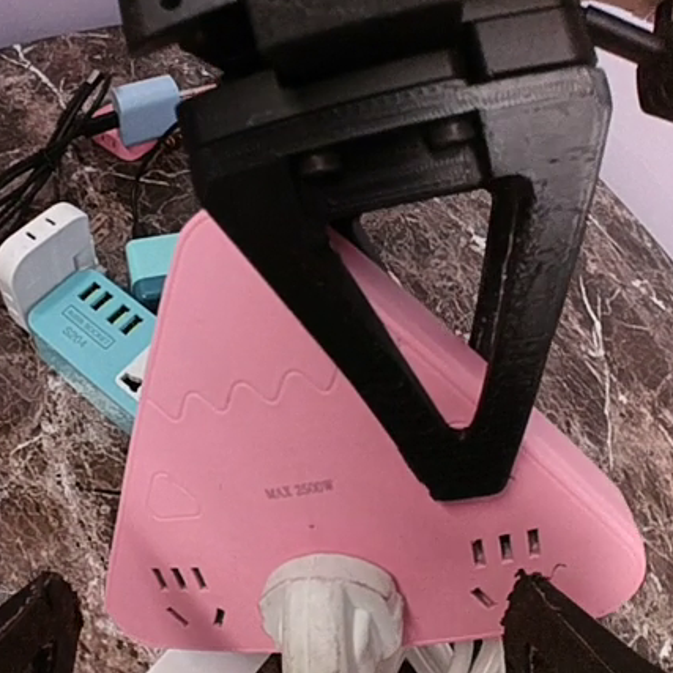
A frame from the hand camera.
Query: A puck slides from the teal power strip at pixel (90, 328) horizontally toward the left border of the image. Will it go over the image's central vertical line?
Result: No
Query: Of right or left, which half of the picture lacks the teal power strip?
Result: Right
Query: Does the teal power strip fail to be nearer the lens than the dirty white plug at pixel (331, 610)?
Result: Yes
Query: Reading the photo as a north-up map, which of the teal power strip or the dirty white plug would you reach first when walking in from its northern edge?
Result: The teal power strip
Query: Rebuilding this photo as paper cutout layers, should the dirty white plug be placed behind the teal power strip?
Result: No
